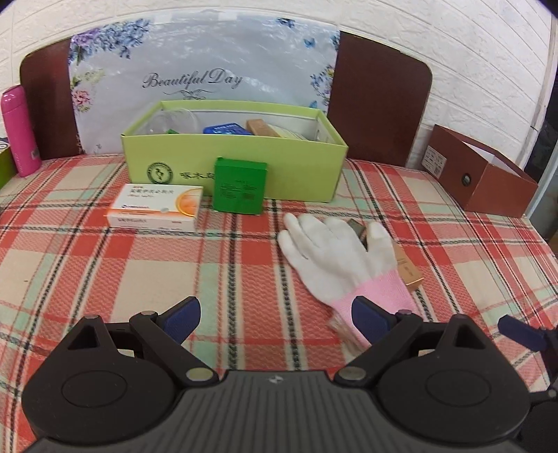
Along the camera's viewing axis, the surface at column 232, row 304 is 221 mm out.
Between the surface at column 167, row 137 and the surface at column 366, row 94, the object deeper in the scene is the surface at column 366, row 94.
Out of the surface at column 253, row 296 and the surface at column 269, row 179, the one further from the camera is the surface at column 269, row 179.
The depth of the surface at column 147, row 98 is 363 mm.
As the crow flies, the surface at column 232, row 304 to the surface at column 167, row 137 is 198 mm.
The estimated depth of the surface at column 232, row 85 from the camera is 373 mm.
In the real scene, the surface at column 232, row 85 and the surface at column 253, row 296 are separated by 340 mm, point to point.
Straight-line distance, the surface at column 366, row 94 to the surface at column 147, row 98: 391 mm.
